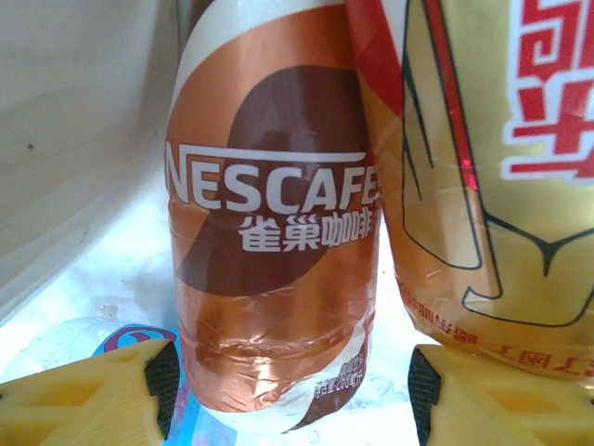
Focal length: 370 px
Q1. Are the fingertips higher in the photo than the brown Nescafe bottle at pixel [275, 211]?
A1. no

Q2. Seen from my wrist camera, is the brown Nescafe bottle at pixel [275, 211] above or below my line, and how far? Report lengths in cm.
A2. up 4.1

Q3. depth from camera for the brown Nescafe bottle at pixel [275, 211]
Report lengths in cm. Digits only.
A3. 7.6

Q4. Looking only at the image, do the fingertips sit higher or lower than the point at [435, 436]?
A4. higher

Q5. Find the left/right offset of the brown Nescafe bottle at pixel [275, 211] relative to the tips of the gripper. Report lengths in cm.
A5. left 0.4

